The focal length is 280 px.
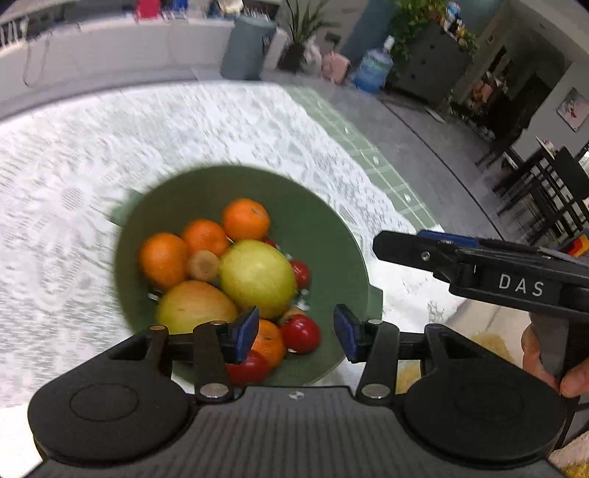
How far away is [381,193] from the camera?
45.8cm

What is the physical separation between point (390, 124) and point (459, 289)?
6.910 ft

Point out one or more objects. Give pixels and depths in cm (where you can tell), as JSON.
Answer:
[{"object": "white lace tablecloth", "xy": [110, 147]}, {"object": "round green perforated plastic bowl", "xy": [331, 235], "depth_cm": 25.8}, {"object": "large yellow-green pear-like fruit", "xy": [258, 278], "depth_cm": 21.5}, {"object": "small brown fruit", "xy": [203, 264], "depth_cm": 21.4}, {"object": "small glossy red tomato", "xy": [300, 334], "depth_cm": 21.2}]

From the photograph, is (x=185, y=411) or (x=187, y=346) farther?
(x=187, y=346)

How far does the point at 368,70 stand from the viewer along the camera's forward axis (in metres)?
2.00

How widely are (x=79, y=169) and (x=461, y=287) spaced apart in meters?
0.40

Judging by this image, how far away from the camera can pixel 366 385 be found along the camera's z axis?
2.50 inches

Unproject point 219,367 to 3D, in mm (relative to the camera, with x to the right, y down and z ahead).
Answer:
(-22, 35, 72)

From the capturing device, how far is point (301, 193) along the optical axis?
0.859 ft

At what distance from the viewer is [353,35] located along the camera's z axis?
1900 mm

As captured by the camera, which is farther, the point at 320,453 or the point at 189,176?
the point at 189,176

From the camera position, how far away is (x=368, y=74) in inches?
79.84

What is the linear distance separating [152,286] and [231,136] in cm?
28.2

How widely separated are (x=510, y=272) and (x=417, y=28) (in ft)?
9.23

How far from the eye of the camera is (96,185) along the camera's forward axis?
0.860ft

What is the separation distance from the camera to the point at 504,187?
7.004 feet

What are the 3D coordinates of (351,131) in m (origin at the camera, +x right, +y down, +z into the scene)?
(0.122, -0.250, 0.558)

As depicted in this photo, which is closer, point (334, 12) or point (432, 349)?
point (432, 349)
